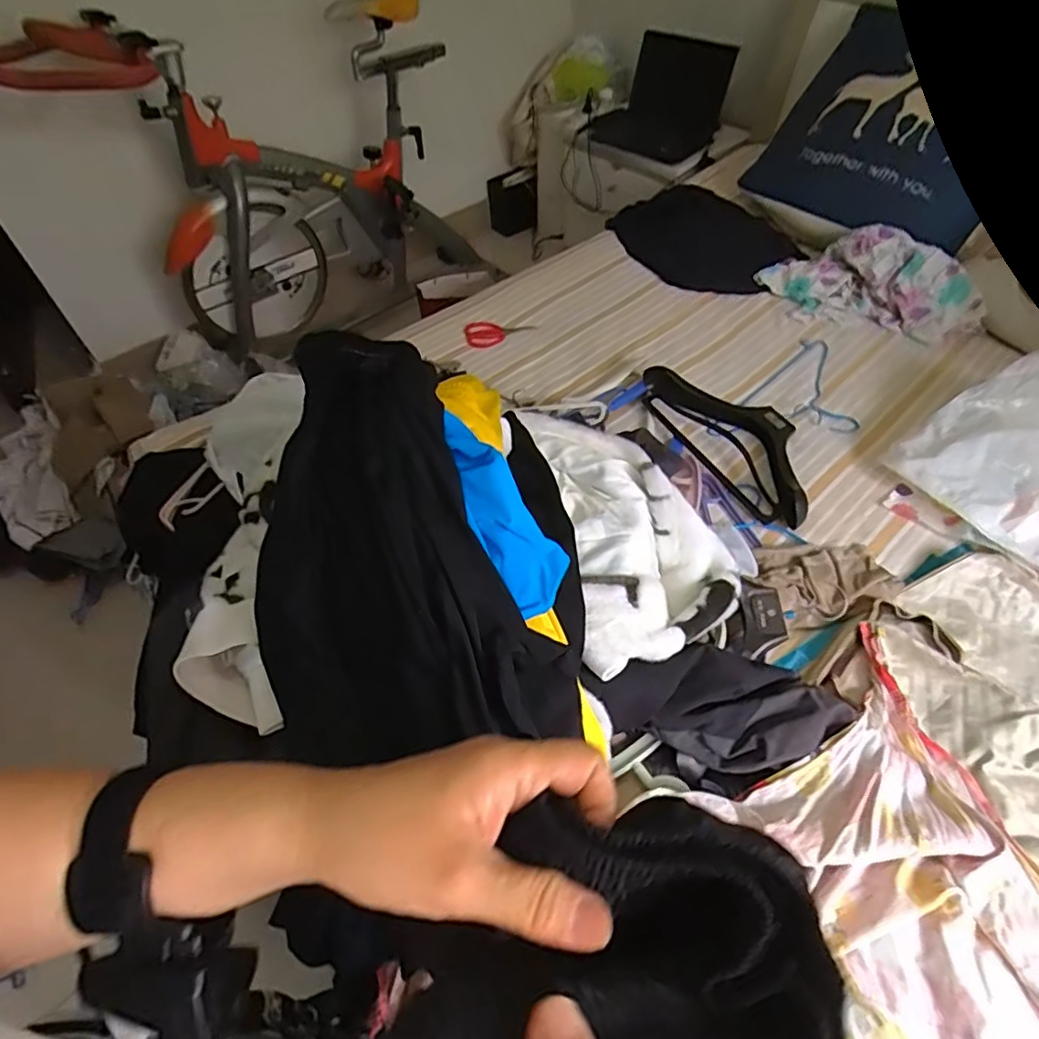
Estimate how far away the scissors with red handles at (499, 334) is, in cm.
139.4
